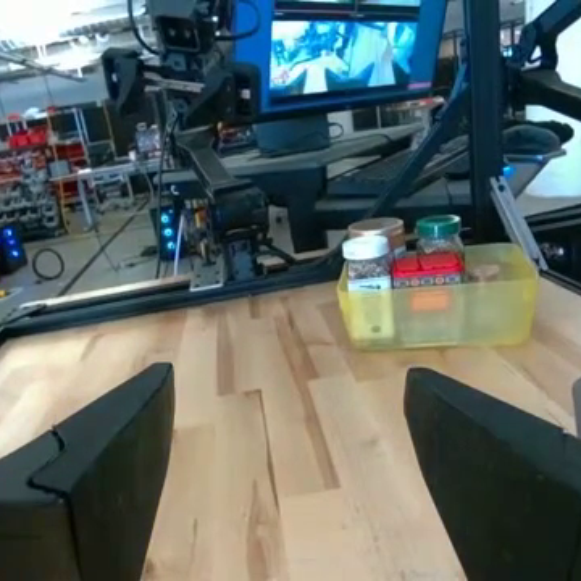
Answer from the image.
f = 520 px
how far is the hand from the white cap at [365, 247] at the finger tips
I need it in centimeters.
~39.2 cm
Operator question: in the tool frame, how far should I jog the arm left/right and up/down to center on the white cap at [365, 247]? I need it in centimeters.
10.1 cm to the right, 6.8 cm down
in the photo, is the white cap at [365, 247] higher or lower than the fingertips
higher
